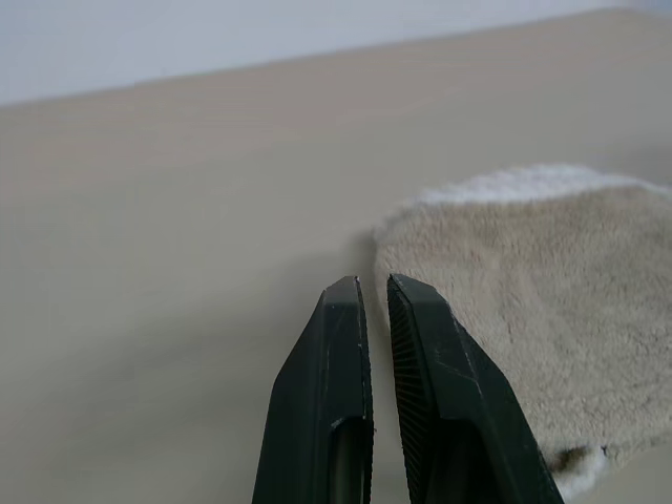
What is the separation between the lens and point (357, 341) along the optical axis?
0.229 feet

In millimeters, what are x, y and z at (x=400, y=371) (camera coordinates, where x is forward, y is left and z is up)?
(77, -12, -22)

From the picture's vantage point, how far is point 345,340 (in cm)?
7.0

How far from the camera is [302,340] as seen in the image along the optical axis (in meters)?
0.072

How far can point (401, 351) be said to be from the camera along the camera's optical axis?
0.077 metres

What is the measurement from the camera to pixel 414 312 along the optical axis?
75mm

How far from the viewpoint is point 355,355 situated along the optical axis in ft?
0.221

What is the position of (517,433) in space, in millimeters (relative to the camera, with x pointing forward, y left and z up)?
(58, -26, -25)

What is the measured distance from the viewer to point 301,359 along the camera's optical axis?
68mm

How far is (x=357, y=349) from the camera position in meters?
0.068

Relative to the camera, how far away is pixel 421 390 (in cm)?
6.3

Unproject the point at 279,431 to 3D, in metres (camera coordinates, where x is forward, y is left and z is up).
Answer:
(0.059, 0.008, -0.025)
